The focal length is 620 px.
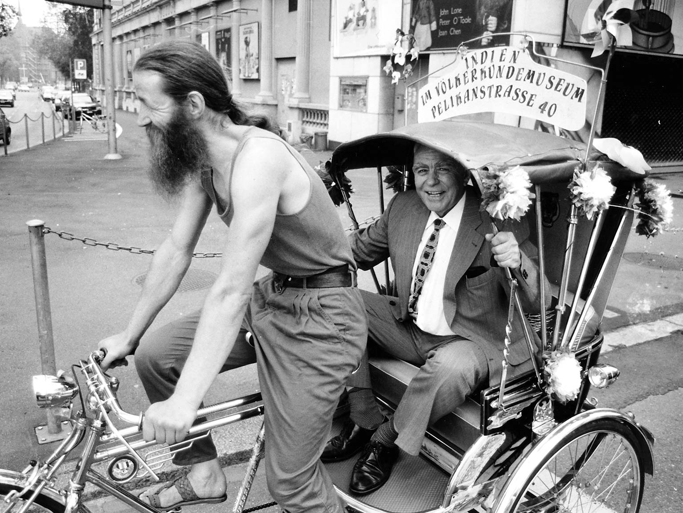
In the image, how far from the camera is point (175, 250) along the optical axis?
2377 millimetres

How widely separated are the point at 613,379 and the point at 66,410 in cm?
212

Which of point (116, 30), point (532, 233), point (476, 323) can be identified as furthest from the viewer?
point (116, 30)

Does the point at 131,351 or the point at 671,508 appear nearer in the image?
the point at 131,351

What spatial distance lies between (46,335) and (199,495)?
156cm

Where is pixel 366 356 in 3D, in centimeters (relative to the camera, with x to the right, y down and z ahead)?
(12, 46, 286)

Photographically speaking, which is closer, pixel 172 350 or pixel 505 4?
pixel 172 350

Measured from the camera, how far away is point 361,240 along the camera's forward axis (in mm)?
3190

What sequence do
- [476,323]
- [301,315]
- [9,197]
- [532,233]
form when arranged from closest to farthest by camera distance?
[301,315] → [476,323] → [532,233] → [9,197]

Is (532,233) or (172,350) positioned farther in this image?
(532,233)

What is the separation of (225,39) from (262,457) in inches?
947

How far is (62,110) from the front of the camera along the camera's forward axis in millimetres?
30643

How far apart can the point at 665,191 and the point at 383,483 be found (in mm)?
1732

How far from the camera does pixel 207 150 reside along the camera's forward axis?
6.69 ft

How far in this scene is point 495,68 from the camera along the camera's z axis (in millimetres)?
2820

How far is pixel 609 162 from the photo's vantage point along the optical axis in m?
2.51

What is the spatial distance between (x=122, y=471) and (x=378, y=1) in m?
14.8

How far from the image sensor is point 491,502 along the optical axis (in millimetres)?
2641

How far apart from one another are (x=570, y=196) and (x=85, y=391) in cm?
329

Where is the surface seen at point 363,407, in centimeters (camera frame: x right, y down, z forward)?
(10, 70, 289)

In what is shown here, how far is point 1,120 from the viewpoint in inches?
766

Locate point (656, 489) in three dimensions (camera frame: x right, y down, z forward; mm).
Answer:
(1626, 1201, 3225)

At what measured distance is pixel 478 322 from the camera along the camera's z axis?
271 centimetres
